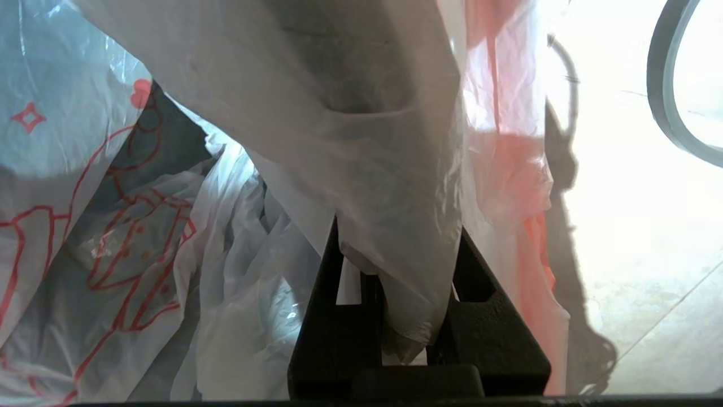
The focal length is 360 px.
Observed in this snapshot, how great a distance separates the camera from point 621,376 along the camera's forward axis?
52.2 cm

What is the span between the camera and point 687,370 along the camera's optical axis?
495mm

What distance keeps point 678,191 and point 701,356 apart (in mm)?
252

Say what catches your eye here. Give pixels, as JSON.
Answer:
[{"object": "thin grey hoop", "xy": [663, 102]}]

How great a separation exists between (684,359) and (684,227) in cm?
20.5

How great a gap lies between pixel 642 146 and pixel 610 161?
32 millimetres

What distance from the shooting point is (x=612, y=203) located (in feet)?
1.375

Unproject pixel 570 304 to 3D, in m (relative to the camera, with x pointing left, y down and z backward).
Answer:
(-0.286, 0.137, -0.493)

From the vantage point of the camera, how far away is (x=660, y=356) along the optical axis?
497mm

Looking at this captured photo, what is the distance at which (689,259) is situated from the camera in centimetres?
44.3

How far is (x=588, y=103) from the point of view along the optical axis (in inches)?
14.32

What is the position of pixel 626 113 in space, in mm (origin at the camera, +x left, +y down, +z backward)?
(-269, -92, -366)

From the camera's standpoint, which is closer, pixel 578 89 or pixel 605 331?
pixel 578 89

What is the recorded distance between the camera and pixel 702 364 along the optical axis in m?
0.486

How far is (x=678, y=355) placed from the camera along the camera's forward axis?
490 millimetres

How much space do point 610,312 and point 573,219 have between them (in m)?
0.171
